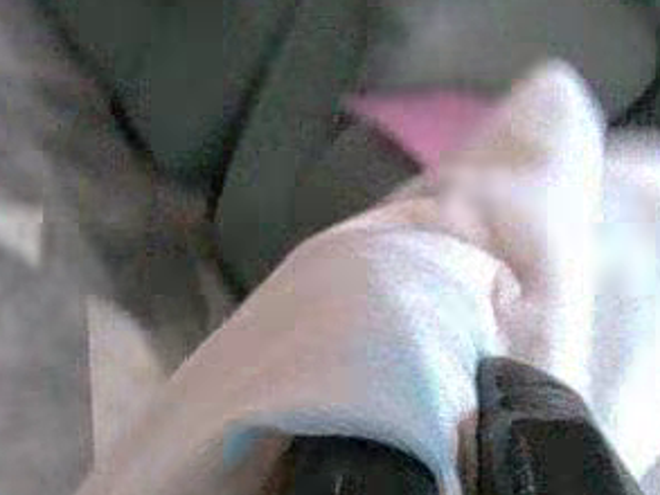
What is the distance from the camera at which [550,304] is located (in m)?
0.112

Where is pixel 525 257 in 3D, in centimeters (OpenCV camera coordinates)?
(2.6, 0.1, 11.9)

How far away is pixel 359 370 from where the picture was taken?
7.5 cm

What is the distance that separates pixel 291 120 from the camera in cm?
106.9

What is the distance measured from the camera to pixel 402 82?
3.203 ft

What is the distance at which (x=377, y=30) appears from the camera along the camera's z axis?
974 millimetres

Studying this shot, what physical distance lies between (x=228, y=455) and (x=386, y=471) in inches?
0.60

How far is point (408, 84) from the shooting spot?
0.979 metres

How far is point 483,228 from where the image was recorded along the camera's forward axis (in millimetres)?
126

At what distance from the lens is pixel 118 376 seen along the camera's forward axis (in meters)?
1.018

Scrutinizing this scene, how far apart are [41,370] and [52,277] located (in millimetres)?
137

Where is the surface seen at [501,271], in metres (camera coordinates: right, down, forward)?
(0.022, 0.003, 0.116)

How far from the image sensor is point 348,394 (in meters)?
0.072

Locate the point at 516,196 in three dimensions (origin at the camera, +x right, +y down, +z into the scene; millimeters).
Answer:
(27, -7, 131)
